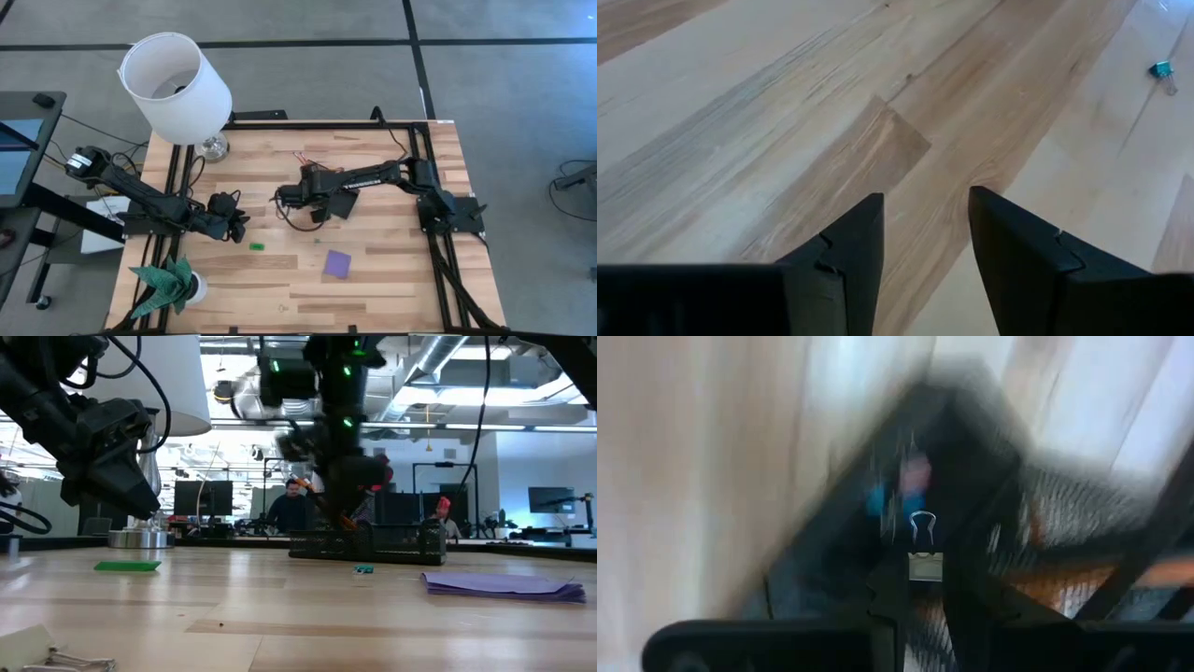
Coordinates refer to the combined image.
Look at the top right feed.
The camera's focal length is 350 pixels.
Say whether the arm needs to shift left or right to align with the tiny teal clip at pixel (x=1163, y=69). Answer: Looks like right.
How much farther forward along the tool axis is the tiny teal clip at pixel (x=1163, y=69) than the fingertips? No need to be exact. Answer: It's 16 cm.
